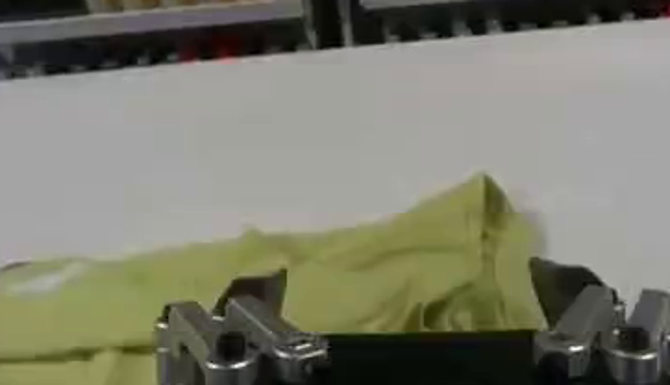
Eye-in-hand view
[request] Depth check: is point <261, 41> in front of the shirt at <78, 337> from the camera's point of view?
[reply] Nope
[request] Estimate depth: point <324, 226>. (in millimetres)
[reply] I'd estimate 400 millimetres.
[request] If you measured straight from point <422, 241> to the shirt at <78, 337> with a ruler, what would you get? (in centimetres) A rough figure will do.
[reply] Estimated: 19 centimetres.
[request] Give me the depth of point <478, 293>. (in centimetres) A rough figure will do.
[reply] I'd estimate 32 centimetres.
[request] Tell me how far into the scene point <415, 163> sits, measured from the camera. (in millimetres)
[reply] That's 450 millimetres.
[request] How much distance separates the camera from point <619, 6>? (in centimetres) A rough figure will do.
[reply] Roughly 124 centimetres.
